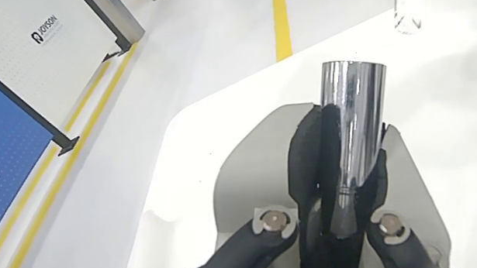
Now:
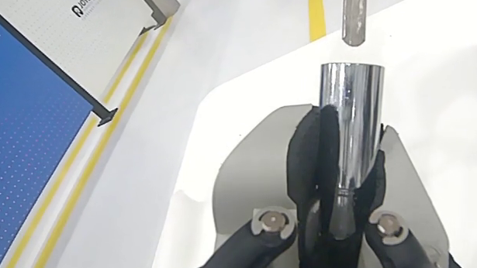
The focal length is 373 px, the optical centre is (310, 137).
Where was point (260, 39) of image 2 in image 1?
[228, 64]
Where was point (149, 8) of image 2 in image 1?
[112, 34]
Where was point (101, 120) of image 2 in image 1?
[61, 149]
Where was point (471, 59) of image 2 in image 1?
[433, 72]
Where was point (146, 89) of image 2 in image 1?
[110, 116]
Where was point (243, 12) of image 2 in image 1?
[210, 37]
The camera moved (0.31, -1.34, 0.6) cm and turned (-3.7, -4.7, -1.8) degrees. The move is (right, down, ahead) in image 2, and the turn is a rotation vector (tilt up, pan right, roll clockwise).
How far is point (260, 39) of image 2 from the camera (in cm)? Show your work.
Same point in image 1: (228, 64)
Lens distortion: small
With the camera's turn undone = (228, 64) rotated by (3.7, 4.7, 1.8) degrees = (261, 38)
Parallax in x = 261 - 260 = 1 px, too small to triangulate
Depth by eye ≈ 237.3 cm
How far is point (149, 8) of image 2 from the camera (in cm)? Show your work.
Same point in image 1: (112, 34)
Lens distortion: small
With the camera's turn undone = (112, 34) rotated by (3.7, 4.7, 1.8) degrees = (150, 6)
Parallax in y = 6 - 8 = -2 px, too small to triangulate
Depth by eye ≈ 370.3 cm
